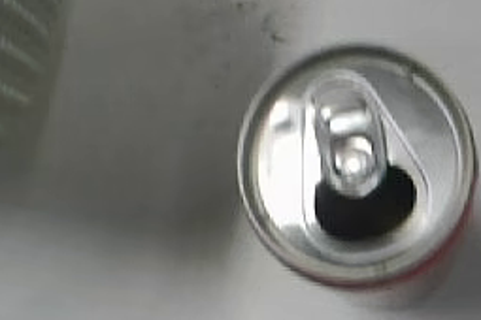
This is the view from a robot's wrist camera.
[INFO] the can located at 355,162 observed depth (mm): 198
[INFO] the can located at 355,162 span across (mm): 53
